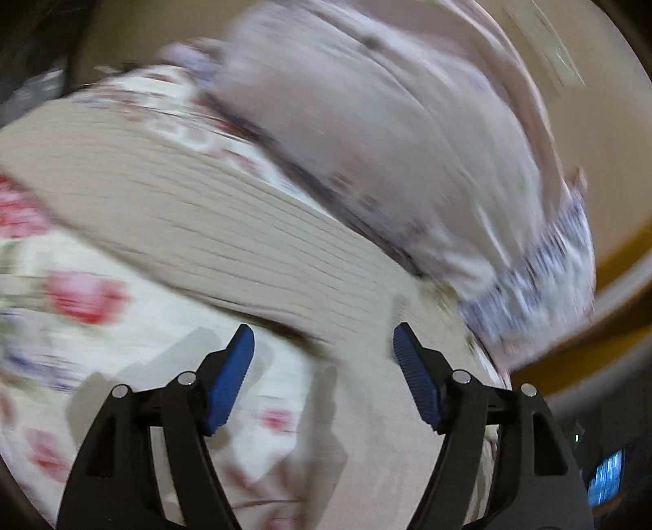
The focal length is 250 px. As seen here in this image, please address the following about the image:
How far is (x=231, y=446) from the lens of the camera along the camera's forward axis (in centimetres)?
10.3

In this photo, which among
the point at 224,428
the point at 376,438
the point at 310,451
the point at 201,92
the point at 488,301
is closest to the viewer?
the point at 224,428

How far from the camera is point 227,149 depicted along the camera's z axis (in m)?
0.207

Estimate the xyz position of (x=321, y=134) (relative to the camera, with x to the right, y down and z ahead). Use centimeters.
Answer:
(-0.3, -12.9, 22.3)

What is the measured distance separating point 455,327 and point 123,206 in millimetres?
461

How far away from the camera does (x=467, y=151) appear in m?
0.212

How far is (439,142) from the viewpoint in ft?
0.694

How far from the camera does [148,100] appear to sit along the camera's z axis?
0.511 feet

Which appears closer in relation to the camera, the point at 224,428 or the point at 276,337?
the point at 224,428

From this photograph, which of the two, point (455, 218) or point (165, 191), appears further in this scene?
point (455, 218)

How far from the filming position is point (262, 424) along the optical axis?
0.400 ft

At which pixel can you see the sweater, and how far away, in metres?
(228, 228), 0.170 metres

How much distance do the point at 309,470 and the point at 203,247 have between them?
0.159 meters

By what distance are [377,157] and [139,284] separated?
8.94 inches

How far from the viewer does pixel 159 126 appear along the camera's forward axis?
157mm

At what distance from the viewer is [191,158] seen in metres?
0.171

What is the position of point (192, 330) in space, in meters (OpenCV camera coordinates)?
(-0.073, 0.036, 0.122)

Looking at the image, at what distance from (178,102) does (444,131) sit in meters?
0.272
